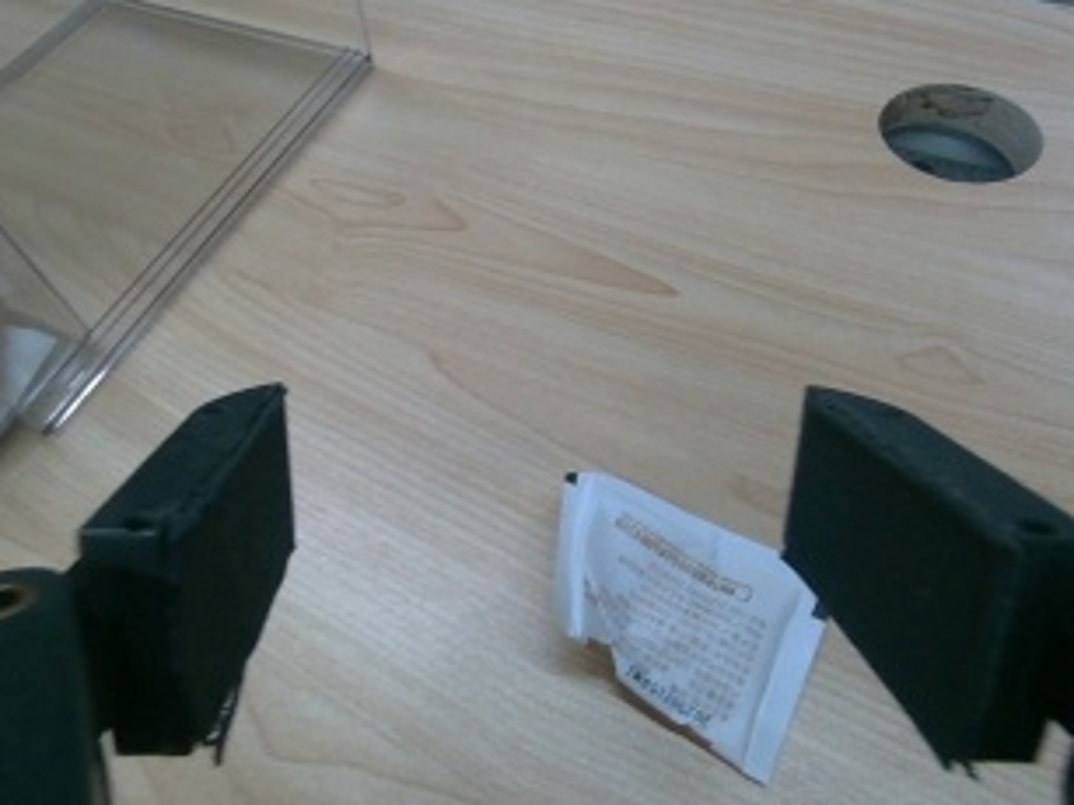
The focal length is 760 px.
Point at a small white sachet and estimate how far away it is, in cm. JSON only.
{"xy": [694, 621], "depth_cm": 17.1}
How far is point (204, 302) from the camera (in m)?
0.245
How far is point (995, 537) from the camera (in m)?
0.066
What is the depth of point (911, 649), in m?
0.077
